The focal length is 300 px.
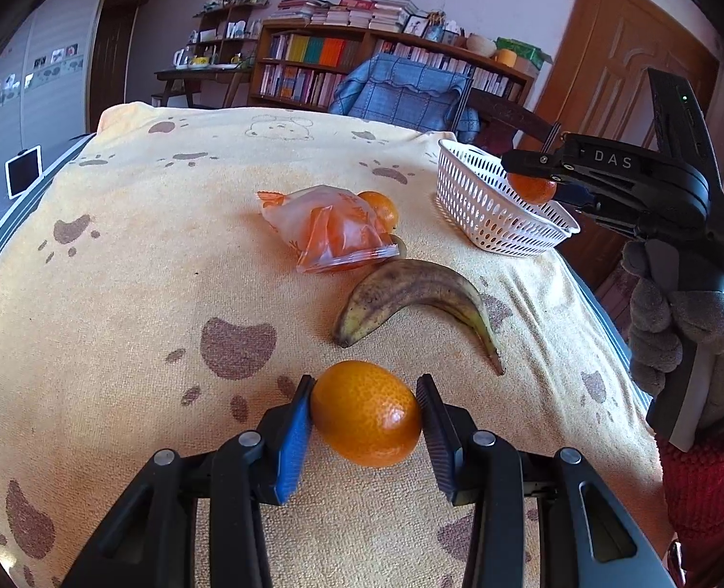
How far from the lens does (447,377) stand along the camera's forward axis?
169mm

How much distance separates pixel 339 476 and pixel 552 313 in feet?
0.840

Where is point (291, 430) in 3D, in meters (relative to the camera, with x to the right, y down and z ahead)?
(-0.021, 0.040, 0.080)

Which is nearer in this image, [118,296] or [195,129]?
[118,296]

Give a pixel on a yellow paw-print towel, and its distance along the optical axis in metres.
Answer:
(151, 258), 0.167 metres

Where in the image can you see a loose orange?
(379, 207)

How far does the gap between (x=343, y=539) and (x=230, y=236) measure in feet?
0.666

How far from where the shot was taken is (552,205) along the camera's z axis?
31.7 centimetres

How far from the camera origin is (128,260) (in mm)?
159

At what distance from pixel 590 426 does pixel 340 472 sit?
0.202 metres

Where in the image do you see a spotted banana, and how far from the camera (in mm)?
(418,290), 187 mm

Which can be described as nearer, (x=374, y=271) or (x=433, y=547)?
(x=433, y=547)

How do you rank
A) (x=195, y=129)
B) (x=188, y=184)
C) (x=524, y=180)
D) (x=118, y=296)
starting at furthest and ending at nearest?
(x=195, y=129), (x=188, y=184), (x=524, y=180), (x=118, y=296)

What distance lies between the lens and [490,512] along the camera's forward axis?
0.151 feet

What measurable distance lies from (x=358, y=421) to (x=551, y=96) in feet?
5.299

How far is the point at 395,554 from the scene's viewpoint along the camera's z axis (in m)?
0.089

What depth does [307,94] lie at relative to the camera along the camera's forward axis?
4.810 ft

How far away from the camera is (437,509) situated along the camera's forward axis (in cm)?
10.8

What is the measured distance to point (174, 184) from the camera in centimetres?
22.3

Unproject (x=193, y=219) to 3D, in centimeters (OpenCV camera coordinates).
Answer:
(-13.4, -6.0, 20.4)
